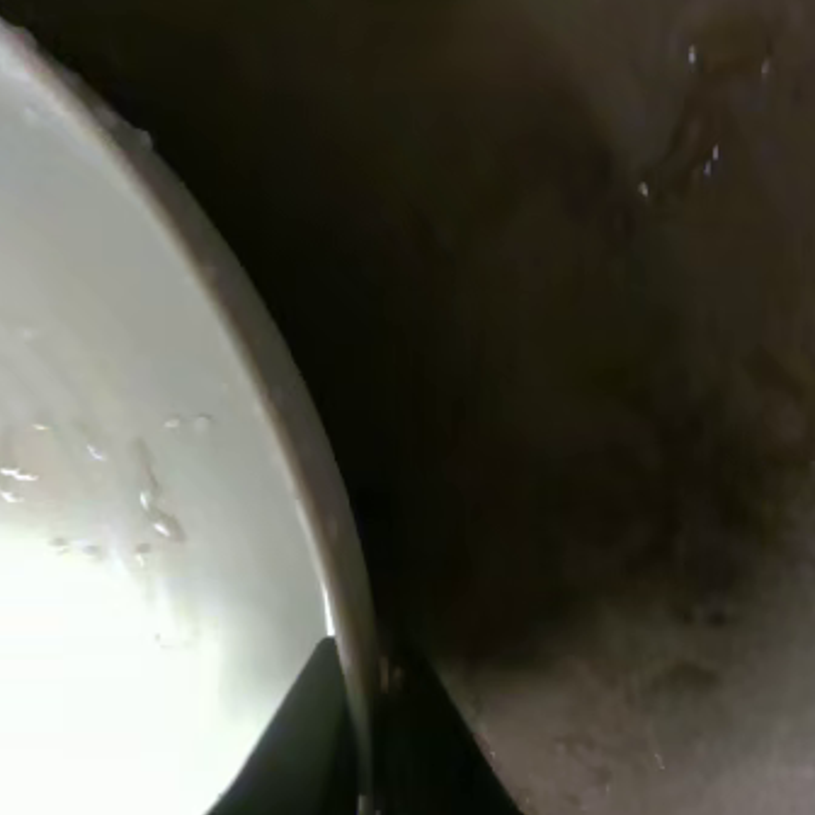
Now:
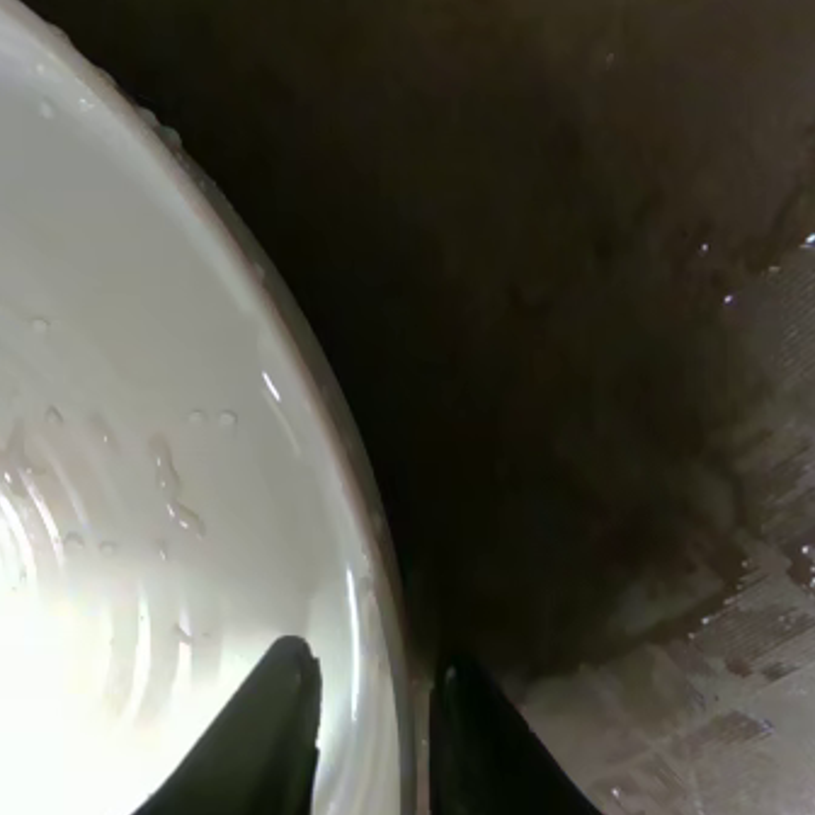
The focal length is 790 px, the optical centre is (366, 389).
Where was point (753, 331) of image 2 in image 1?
[659, 262]
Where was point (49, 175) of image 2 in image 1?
[3, 171]
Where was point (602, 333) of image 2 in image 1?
[513, 278]
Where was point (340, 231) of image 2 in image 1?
[262, 199]
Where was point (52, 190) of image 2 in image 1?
[7, 184]
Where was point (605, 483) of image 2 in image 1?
[533, 432]
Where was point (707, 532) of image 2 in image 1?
[637, 476]
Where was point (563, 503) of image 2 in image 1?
[496, 455]
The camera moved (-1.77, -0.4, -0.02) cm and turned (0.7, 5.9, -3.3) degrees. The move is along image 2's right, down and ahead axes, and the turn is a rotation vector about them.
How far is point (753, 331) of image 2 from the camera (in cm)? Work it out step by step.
Same point in image 1: (659, 262)
Lens distortion: small
Without the rotation = (659, 262) rotated by (-0.7, -5.9, 3.3) degrees = (575, 290)
Disparity in x = 575 − 753 = -178 px
Pixels from centre = 575 − 366 = 209 px
Depth = (focal length × move right − pixels from centre × move ahead) / disparity = (790 × (-1.77) − 209 × (-0.02)) / (-178) = (-1398.3 − (-4.18)) / (-178) = -1394.12 / (-178) = 7.8 cm
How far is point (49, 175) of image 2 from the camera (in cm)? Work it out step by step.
Same point in image 1: (3, 171)
Lens distortion: small
Without the rotation = (3, 171) rotated by (-0.7, -5.9, 3.3) degrees = (-85, 146)
Disparity in x = -85 − 49 = -134 px
Pixels from centre = -85 − 366 = -451 px
Depth = (focal length × move right − pixels from centre × move ahead) / disparity = (790 × (-1.77) − (-451) × (-0.02)) / (-134) = (-1398.3 − 9.02) / (-134) = -1407.32 / (-134) = 10.5 cm
